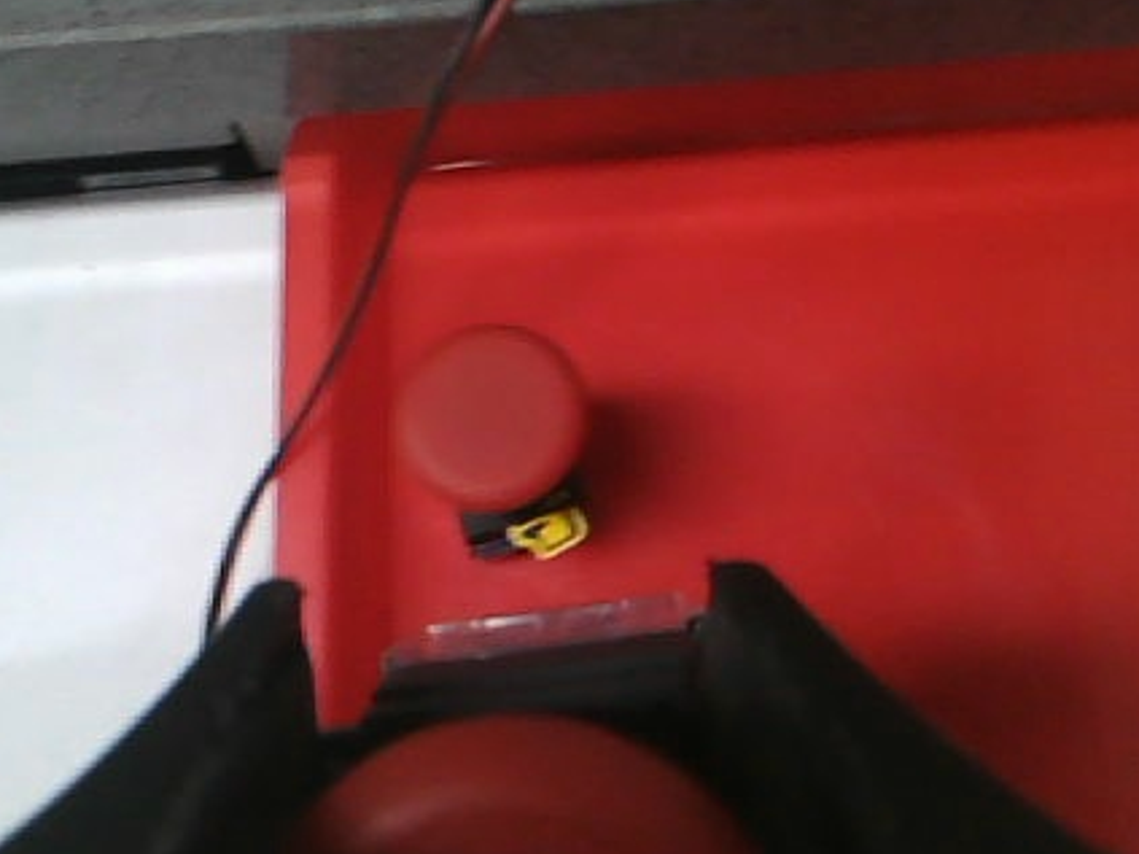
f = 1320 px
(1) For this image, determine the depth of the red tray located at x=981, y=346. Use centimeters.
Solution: 33.3
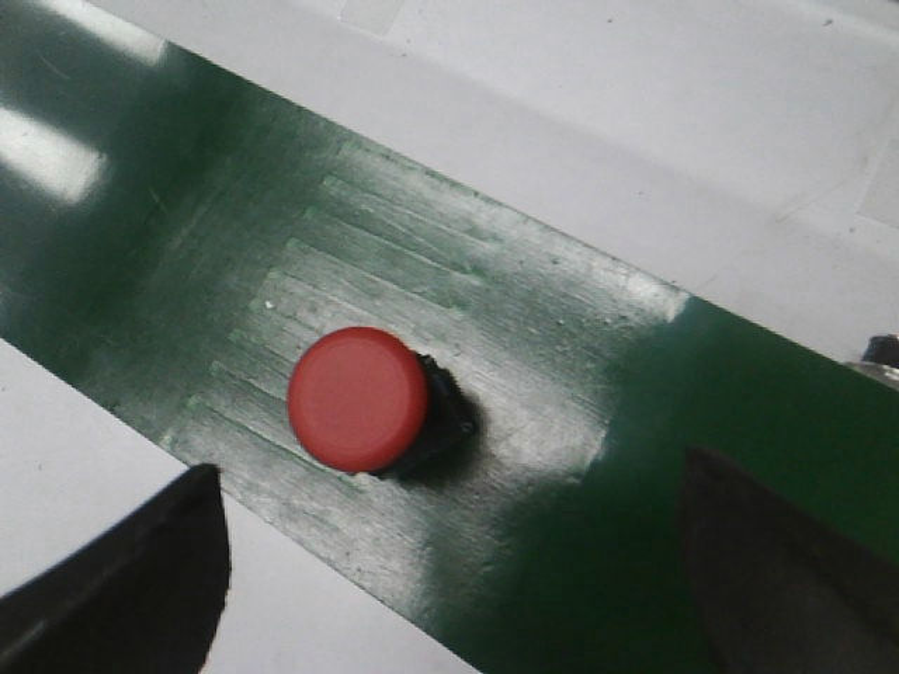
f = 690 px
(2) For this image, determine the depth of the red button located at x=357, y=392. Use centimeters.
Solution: 17.3
